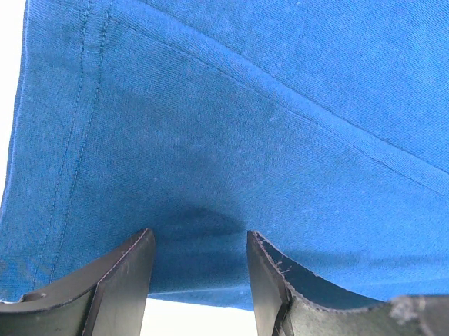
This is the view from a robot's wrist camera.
the navy cloth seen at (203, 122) from gripper fingertips:
5.5 cm.
